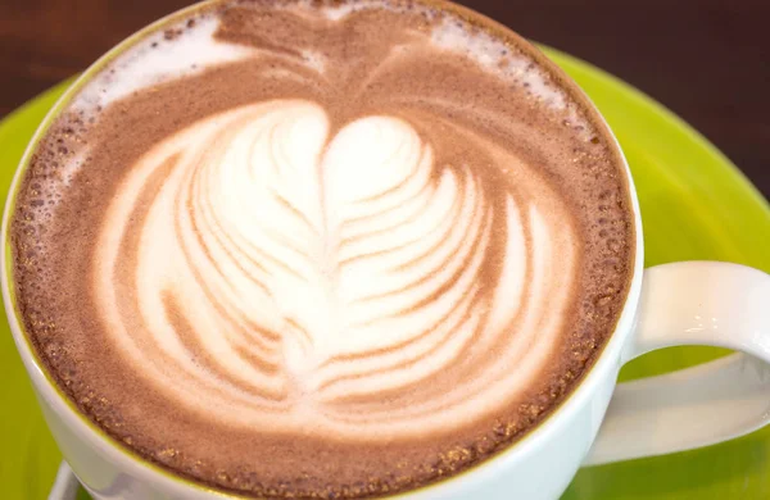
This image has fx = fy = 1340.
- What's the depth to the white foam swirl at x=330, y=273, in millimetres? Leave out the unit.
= 201
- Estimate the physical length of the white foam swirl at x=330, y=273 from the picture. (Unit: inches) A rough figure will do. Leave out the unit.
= 3
